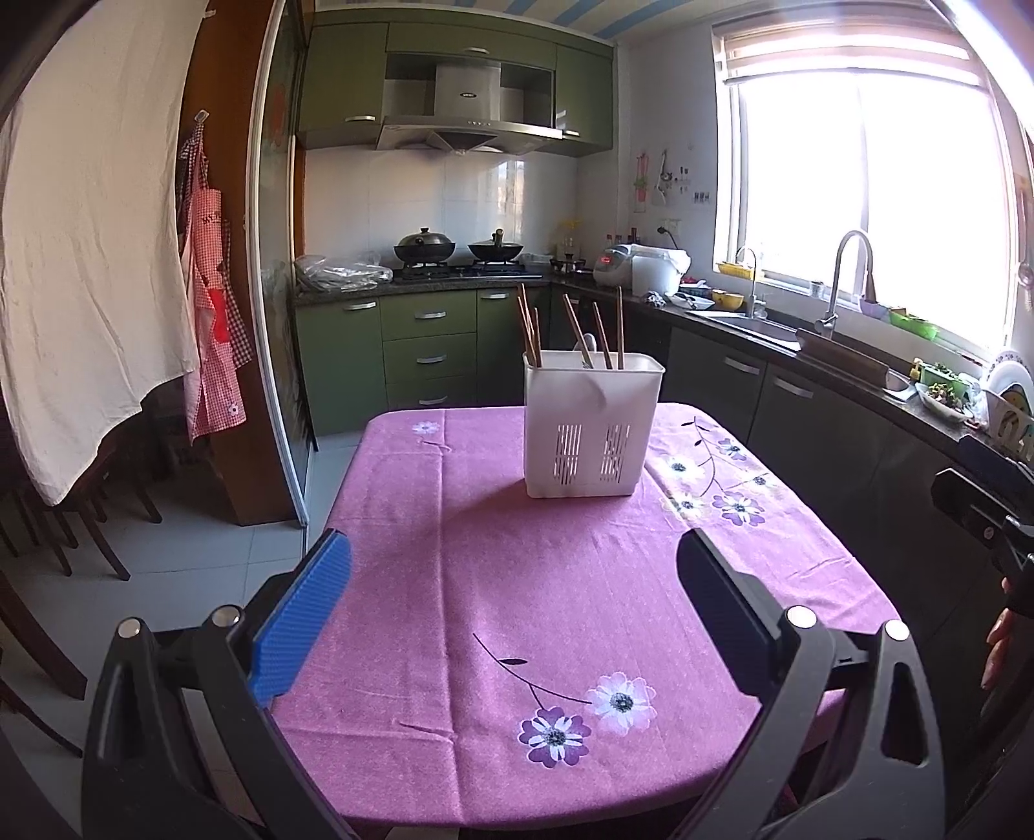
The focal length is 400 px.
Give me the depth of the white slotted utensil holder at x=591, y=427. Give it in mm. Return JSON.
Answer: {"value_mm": 412}
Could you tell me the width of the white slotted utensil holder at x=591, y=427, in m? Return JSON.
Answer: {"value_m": 0.139}
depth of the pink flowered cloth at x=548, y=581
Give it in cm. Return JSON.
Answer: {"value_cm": 34.1}
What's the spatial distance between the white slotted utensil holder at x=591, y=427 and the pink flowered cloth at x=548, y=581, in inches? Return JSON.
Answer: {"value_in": 6.5}
